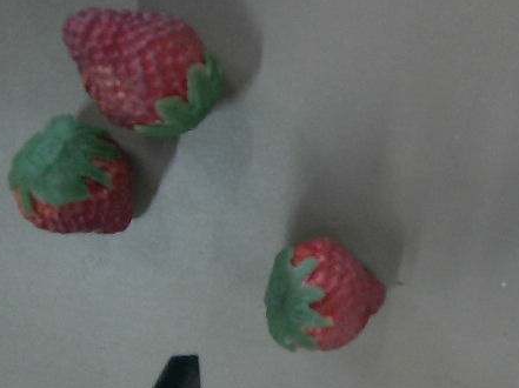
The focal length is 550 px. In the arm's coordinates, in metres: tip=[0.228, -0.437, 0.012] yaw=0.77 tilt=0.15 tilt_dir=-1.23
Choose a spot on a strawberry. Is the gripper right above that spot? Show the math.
Strawberry: pixel (324, 295)
Spot straight below the gripper: (363, 328)
Offset right in the picture ~ -0.011 m
Offset up in the picture ~ 0.026 m
Picture right, in the arm's axes = (cos(yaw), sin(yaw)) = (cos(0.77), sin(0.77)) = (0.718, 0.696)
Picture up, in the arm's axes = (-sin(yaw), cos(yaw)) = (-0.696, 0.718)
Move = offset right * picture right + offset up * picture up = -0.011 * (0.718, 0.696) + 0.026 * (-0.696, 0.718) = (-0.026, 0.011) m
Target = tip + move = (0.228, -0.437) + (-0.026, 0.011) = (0.202, -0.426) m
Length of the move = sqrt((-0.026)**2 + 0.011**2) = 0.028 m
Lined up (within 0.02 m)? 0.028 >= 0.02, so no
